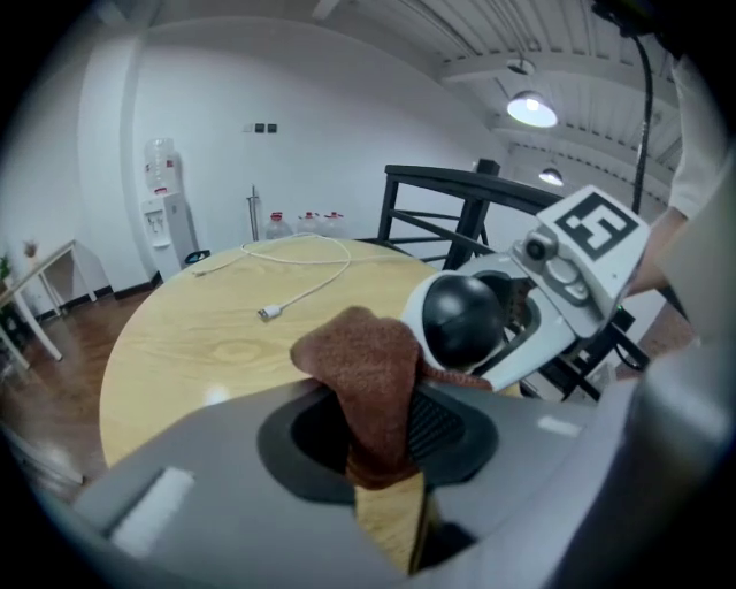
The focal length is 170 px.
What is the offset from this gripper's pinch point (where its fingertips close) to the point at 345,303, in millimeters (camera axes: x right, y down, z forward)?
(-43, -30, 142)

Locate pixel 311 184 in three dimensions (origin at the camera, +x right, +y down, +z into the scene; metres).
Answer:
(-0.613, -1.080, 1.622)

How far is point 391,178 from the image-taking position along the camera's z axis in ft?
2.460

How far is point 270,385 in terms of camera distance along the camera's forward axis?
5.29 inches

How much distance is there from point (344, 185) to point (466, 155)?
2.506 meters

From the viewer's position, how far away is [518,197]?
0.358 metres

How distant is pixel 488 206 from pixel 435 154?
1513mm

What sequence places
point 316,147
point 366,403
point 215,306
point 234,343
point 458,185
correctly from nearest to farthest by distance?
point 366,403
point 234,343
point 215,306
point 458,185
point 316,147

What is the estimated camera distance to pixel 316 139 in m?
1.395

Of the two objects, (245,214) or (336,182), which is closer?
(245,214)

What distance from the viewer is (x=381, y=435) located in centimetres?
7.6

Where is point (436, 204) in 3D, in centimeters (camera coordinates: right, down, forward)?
(105.6, -131.0, 248.8)

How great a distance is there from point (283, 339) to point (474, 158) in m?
4.144

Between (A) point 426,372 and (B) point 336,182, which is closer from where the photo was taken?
(A) point 426,372

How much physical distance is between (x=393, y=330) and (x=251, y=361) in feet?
0.516

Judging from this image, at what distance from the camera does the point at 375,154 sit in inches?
69.93

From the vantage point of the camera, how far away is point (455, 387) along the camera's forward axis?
0.247 ft

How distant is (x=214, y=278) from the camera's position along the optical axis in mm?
249

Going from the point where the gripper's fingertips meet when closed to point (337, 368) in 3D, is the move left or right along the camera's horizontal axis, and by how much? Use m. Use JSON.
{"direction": "left", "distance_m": 0.023}

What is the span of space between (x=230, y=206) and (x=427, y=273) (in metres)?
1.877

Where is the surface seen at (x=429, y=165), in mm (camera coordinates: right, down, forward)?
(901, -1835, 2216)

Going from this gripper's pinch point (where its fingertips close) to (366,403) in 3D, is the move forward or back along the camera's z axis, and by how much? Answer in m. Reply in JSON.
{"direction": "back", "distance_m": 0.036}

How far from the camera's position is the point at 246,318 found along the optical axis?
195 mm

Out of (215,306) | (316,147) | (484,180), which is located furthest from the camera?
(316,147)

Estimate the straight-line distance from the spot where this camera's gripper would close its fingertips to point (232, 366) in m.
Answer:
0.151

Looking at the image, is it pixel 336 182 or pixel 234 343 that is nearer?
pixel 234 343

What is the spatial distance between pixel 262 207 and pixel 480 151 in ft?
13.033
